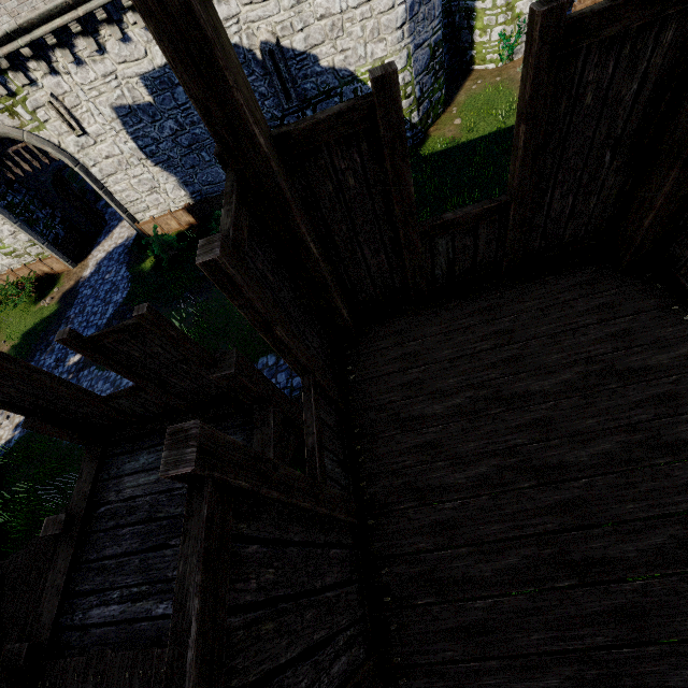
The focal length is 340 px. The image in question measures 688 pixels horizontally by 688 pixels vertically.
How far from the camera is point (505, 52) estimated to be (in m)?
16.6

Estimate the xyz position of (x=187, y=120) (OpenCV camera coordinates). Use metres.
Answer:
(-6.44, -9.19, 14.17)

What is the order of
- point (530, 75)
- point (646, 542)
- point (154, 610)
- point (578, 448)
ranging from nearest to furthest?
point (530, 75) < point (646, 542) < point (578, 448) < point (154, 610)

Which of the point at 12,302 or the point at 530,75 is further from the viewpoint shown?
the point at 12,302

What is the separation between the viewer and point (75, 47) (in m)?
11.9

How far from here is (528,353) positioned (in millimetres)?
3186

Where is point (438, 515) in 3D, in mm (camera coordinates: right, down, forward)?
(747, 1361, 2730)

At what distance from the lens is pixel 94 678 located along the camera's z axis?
152 inches

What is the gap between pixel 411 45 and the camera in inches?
520

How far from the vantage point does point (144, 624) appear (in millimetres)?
4090

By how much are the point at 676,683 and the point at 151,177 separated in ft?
65.8

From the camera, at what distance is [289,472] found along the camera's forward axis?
5.55 ft

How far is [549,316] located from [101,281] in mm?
20711

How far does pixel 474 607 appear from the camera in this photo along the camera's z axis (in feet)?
7.83

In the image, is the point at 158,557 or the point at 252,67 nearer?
the point at 158,557

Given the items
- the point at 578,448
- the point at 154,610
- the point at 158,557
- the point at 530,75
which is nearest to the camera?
the point at 530,75

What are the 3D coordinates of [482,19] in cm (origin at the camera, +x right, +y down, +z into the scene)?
(651, -1527, 1620)

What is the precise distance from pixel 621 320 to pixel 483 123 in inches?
636

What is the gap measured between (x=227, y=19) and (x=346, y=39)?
13.7 feet

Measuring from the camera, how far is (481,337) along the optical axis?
11.2 ft

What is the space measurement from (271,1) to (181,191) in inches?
335

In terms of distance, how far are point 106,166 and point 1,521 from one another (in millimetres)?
14140

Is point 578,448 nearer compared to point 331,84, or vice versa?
point 578,448
